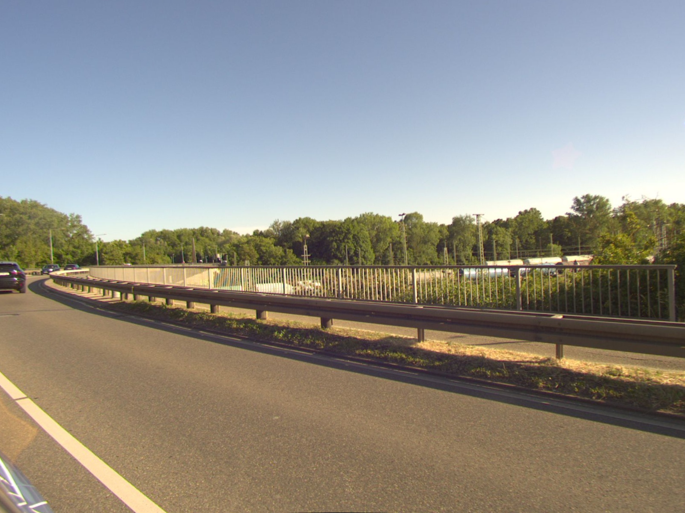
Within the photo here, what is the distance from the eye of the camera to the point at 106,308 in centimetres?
1407

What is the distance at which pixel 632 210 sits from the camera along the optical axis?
1187cm

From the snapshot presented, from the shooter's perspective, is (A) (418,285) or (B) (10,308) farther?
(B) (10,308)

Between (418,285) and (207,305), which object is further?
(207,305)

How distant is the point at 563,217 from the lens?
12.8 metres

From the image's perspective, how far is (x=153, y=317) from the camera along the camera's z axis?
1117 centimetres

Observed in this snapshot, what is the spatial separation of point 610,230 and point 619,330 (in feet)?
27.0

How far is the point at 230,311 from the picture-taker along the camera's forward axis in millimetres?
9918

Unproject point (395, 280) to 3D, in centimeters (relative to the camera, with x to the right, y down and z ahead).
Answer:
(136, 59, 1093)

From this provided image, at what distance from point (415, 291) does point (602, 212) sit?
5.45 metres

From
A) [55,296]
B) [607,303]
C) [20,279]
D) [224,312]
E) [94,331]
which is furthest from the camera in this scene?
[20,279]

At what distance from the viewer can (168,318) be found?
10.7 metres

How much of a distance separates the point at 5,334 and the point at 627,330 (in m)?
11.1

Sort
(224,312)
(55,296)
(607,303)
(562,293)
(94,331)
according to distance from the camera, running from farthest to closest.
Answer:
(55,296) → (224,312) → (94,331) → (562,293) → (607,303)

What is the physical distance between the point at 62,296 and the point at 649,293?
21305 millimetres

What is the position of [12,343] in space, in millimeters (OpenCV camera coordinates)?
(-6102, 1568, 7888)

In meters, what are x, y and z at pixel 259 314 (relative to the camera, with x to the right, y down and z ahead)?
(-1.77, 1.20, 9.12)

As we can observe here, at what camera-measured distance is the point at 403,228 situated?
39.3 m

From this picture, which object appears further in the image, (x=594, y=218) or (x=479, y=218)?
(x=479, y=218)

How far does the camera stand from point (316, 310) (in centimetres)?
762

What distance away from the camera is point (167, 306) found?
11817mm

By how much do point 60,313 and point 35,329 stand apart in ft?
11.1

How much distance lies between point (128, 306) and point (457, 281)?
991cm
